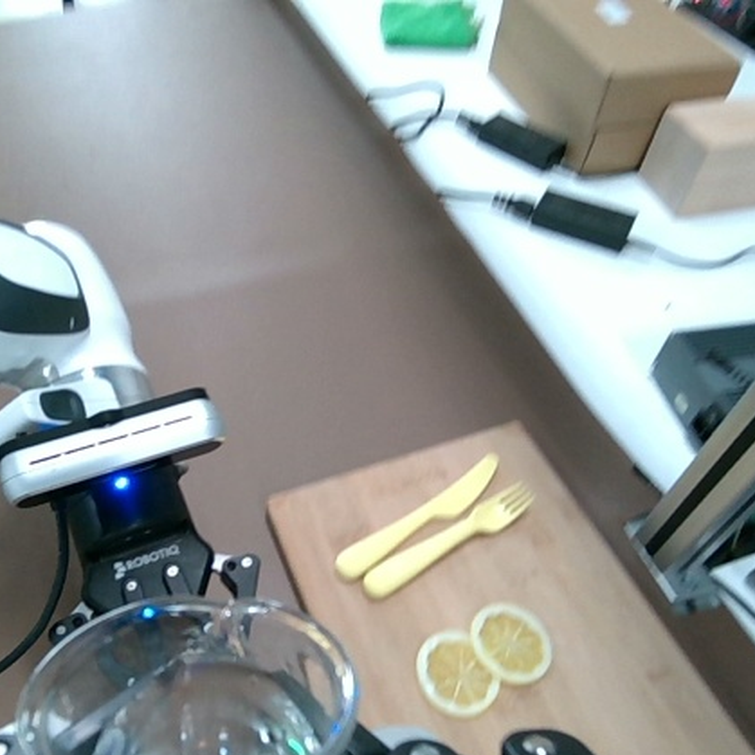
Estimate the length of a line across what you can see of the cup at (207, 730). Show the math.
Physical span ≈ 5.6 cm
Opposite edges: (18, 730), (352, 730)
Span in pixels = 352 - 18 = 334 px
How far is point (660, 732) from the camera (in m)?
0.462
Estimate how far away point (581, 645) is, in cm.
49.7
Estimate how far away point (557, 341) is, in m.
0.707
